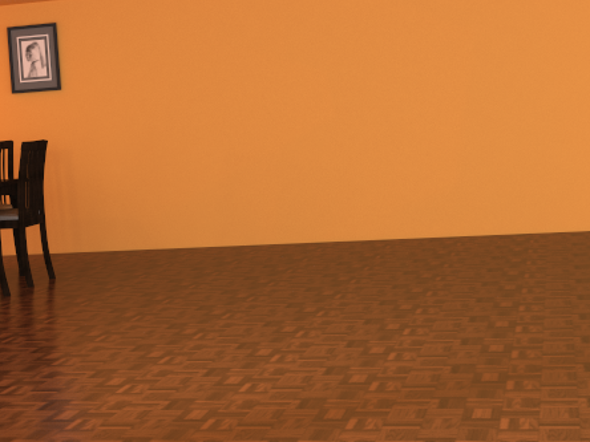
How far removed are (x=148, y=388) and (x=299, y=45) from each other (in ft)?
12.9

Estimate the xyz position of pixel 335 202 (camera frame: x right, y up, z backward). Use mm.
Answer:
(257, 122, -7557)

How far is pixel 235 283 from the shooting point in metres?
6.11

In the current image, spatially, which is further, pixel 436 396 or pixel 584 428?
pixel 436 396

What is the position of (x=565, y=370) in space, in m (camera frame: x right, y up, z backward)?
(0.85, -0.47, -3.82)

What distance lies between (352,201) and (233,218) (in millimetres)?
799

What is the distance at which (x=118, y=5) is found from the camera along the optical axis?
772 centimetres

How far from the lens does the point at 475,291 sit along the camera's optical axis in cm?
540

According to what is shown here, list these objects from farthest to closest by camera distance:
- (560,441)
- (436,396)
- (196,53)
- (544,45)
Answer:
(196,53)
(544,45)
(436,396)
(560,441)

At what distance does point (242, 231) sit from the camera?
7.71m

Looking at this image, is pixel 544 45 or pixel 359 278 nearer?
pixel 359 278

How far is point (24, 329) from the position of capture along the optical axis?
17.0ft

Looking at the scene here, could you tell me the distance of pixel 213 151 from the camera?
7.69m

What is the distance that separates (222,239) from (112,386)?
3769 mm

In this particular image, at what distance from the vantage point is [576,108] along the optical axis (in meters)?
7.17

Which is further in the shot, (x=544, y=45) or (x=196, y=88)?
(x=196, y=88)

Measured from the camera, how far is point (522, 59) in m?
7.20

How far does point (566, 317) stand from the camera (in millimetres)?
4658

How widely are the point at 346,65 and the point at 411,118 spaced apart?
1.74ft

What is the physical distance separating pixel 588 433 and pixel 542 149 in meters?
4.28

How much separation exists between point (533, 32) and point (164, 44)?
2372 millimetres

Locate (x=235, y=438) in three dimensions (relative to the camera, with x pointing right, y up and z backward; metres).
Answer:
(-0.16, -0.60, -3.30)

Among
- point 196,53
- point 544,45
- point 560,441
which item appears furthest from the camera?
point 196,53
